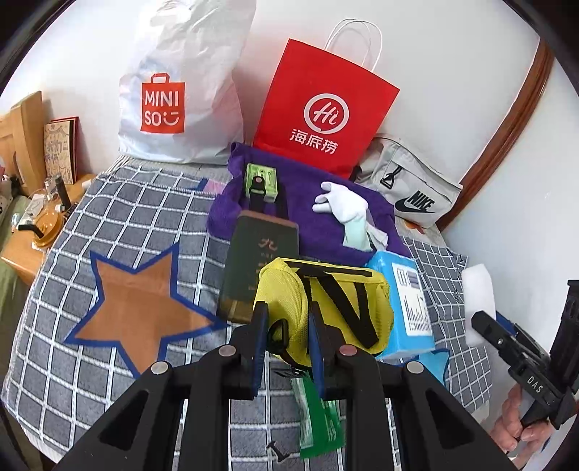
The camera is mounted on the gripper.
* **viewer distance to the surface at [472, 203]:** 58 cm
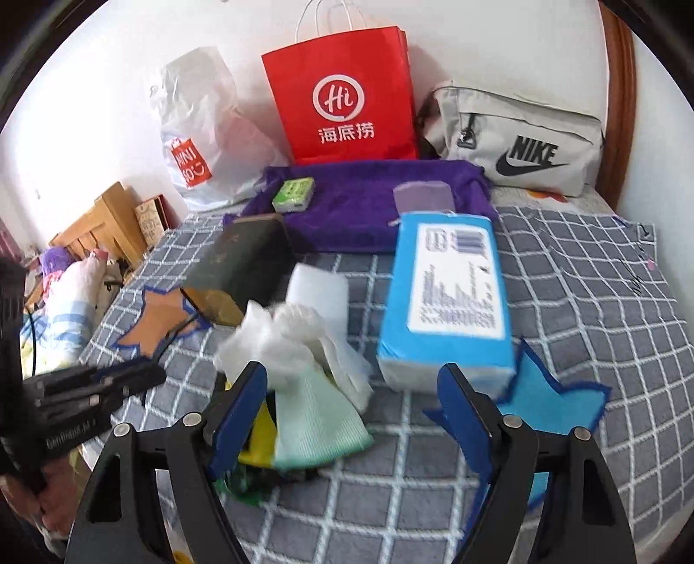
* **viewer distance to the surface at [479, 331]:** 15 cm
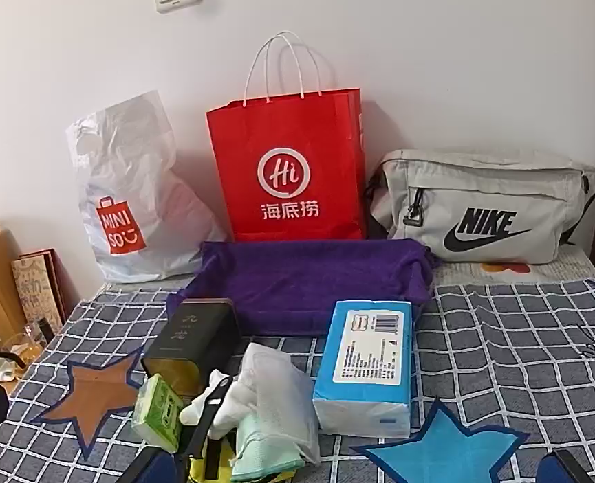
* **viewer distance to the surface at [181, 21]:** 71 cm
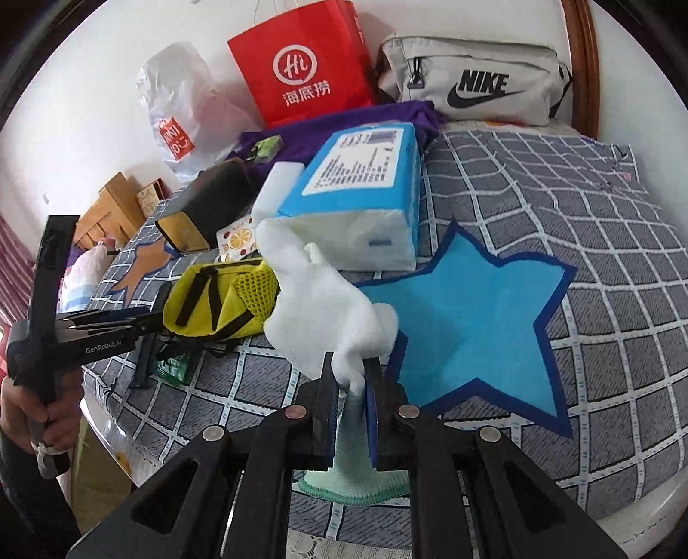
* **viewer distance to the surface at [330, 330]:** 12 cm
